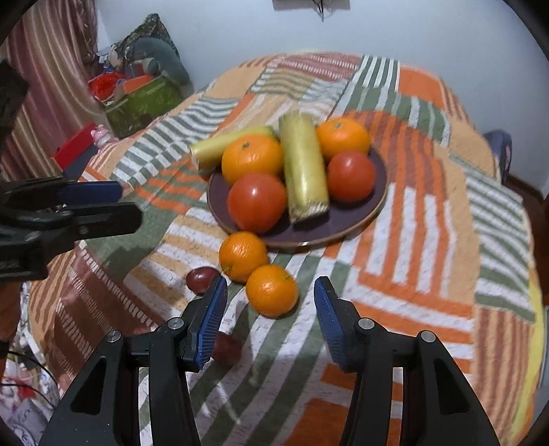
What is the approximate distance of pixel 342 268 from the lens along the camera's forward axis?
0.151 meters

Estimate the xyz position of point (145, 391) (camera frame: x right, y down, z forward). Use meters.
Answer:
(-0.089, 0.117, 0.097)

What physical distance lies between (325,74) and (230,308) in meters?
0.495

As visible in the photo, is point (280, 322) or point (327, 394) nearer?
point (327, 394)

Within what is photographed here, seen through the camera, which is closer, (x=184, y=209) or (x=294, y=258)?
(x=294, y=258)

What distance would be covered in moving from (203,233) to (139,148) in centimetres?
25.0

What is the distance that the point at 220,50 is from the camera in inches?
40.86

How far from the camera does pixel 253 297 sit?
0.130 meters

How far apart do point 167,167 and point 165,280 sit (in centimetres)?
20.4

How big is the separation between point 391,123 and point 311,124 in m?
0.182

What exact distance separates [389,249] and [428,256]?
38mm

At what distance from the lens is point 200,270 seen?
0.511 ft

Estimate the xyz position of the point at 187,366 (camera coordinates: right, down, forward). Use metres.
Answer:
(-0.030, 0.050, 0.059)

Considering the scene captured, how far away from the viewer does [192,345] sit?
65mm

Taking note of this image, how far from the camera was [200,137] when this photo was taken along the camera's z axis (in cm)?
35.4

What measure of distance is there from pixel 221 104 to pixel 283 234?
364 millimetres

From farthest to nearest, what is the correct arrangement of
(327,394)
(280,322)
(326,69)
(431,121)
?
(326,69) > (431,121) > (280,322) > (327,394)

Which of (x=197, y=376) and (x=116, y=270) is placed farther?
(x=116, y=270)

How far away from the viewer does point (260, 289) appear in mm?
129

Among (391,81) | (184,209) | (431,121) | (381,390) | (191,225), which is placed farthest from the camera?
(391,81)

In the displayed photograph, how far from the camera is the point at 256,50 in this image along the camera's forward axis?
0.996 m

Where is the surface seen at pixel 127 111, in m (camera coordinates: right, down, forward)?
(-0.960, -0.746, 1.057)

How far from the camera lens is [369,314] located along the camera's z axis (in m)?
0.129
